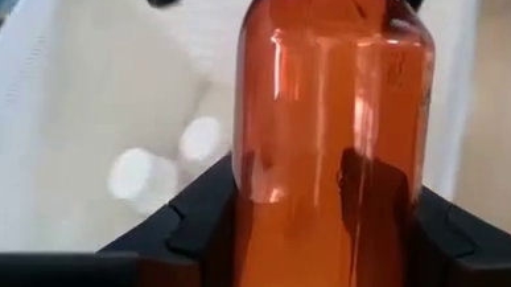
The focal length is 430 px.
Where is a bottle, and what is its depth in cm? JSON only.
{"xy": [334, 72], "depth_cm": 6.6}
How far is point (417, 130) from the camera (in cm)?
6.9
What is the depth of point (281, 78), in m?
0.069
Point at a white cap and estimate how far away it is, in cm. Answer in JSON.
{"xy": [143, 177], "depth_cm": 34.3}
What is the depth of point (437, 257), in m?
0.060
